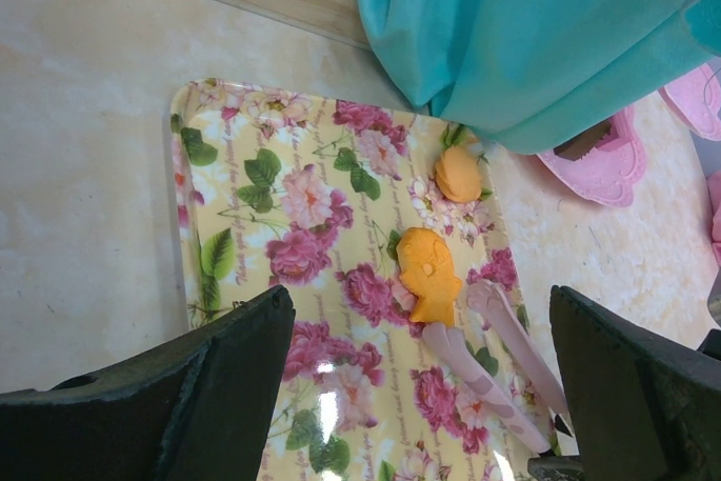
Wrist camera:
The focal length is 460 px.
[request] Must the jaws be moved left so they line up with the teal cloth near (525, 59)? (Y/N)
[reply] N
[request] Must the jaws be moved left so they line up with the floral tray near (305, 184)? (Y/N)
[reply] Y
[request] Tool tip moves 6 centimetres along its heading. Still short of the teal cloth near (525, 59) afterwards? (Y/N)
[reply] Y
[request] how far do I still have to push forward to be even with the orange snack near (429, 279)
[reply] Estimated 8 centimetres.
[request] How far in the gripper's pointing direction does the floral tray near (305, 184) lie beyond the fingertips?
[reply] Estimated 10 centimetres.
